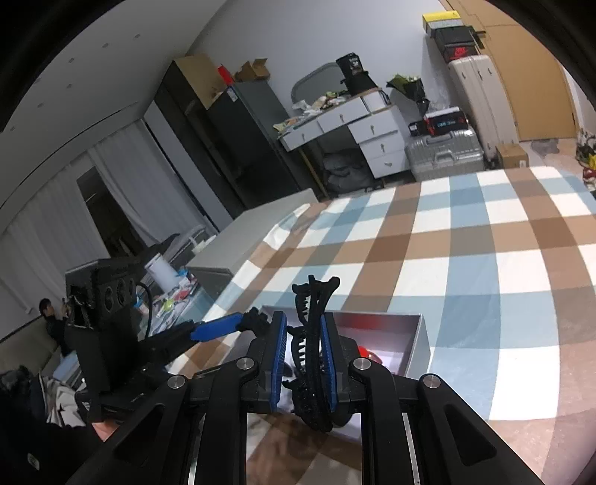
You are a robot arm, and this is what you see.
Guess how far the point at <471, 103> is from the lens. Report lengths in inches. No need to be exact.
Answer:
33
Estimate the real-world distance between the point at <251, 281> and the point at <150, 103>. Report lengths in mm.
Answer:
3407
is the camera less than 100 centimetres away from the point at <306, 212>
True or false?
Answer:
true
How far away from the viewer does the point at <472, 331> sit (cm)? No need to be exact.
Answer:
16
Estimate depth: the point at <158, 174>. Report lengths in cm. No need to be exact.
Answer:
272
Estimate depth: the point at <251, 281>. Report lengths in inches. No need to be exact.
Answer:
19
